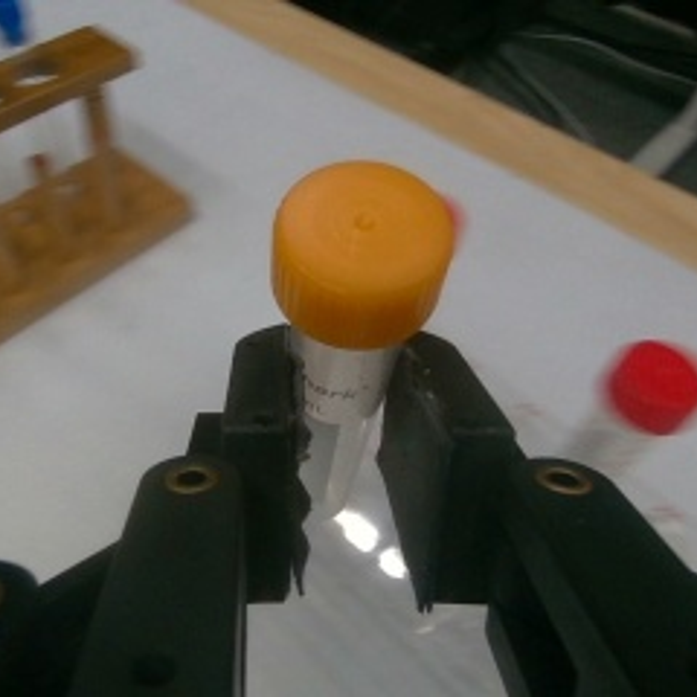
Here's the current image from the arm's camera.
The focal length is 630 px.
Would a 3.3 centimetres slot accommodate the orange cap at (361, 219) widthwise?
yes

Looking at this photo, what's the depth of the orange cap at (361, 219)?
2.3 inches

